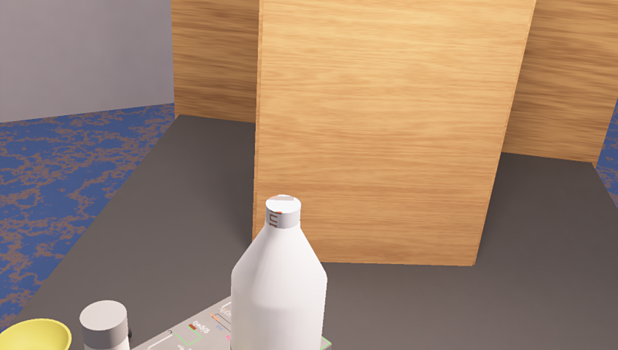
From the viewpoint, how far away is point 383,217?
979 millimetres

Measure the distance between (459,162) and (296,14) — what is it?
1.053ft

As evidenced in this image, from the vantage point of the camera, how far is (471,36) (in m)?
0.850

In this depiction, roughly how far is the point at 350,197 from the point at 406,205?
3.42 inches

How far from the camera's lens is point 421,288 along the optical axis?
97.1 centimetres

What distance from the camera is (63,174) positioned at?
2445 millimetres

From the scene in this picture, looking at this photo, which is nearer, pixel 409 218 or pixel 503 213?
pixel 409 218

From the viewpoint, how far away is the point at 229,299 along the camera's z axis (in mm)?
890

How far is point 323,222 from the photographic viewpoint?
3.207 feet

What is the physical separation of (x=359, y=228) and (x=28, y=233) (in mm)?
1487

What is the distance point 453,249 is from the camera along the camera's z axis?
39.88 inches

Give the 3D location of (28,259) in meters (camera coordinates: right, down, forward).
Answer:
(-0.859, 0.260, 1.973)

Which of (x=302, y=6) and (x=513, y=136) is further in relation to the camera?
(x=513, y=136)

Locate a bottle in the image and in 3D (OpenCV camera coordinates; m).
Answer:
(278, 286), at (-0.026, 0.096, 0.556)

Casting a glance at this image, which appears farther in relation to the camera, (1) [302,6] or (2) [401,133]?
(2) [401,133]

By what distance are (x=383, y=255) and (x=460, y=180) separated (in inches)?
6.68

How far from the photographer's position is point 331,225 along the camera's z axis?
3.220 feet

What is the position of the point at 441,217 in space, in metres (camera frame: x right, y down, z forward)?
(0.202, 0.065, 0.984)
